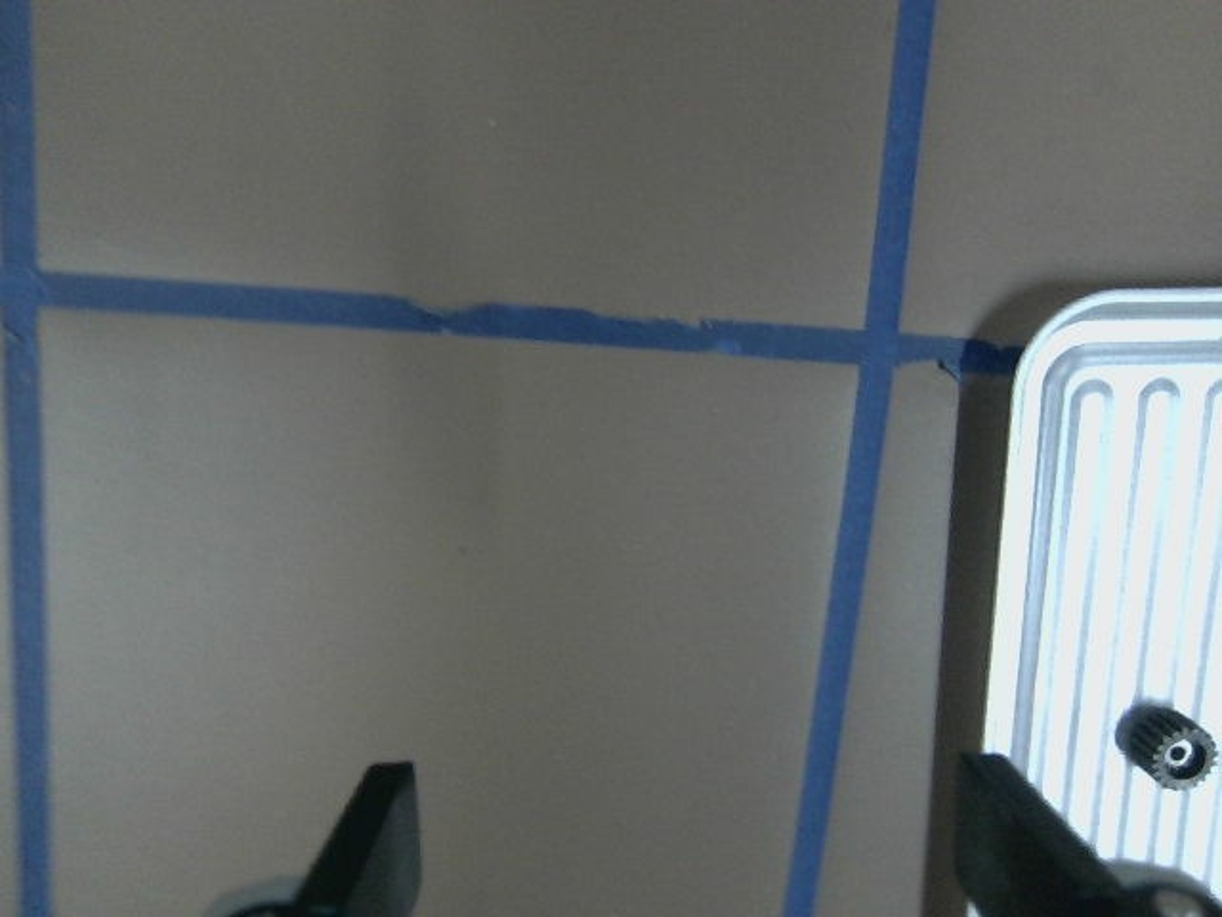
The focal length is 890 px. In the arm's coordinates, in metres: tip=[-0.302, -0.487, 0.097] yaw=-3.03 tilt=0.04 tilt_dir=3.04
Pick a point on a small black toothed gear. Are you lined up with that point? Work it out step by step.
Small black toothed gear: at (1159, 740)
Going straight down, the gripper lands at: (641, 605)
Offset right in the picture ≈ 0.158 m
Offset up in the picture ≈ -0.045 m
Picture right, in the arm's axes = (cos(yaw), sin(yaw)) = (cos(-3.03), sin(-3.03)) = (-0.994, -0.111)
Picture up, in the arm's axes = (-sin(yaw), cos(yaw)) = (0.111, -0.994)
Move = offset right · picture right + offset up · picture up = 0.158 · (-0.994, -0.111) + (-0.045) · (0.111, -0.994) = (-0.162, 0.027) m
Target = tip + move = (-0.302, -0.487) + (-0.162, 0.027) = (-0.464, -0.460) m
Distance to move = √((-0.162)² + 0.027²) = 0.164 m
Lined up (within 0.02 m)? 0.164 ≥ 0.02, so no
